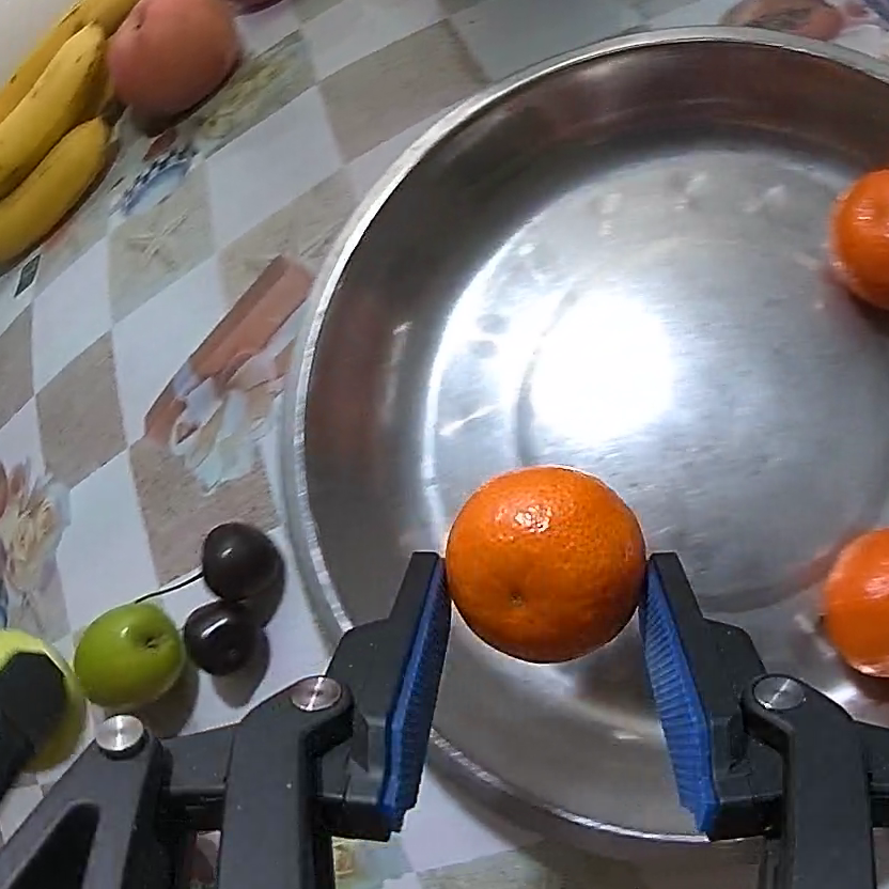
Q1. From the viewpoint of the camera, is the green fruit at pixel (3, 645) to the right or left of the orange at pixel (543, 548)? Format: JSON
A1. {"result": "left"}

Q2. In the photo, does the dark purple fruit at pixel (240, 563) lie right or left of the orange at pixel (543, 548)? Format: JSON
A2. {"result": "left"}

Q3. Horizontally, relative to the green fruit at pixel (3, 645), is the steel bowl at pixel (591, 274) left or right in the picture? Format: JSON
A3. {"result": "right"}

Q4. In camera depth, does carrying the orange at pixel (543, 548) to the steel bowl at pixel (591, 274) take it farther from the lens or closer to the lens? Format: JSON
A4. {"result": "farther"}

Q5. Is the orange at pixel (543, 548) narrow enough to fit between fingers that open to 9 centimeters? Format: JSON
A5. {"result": true}

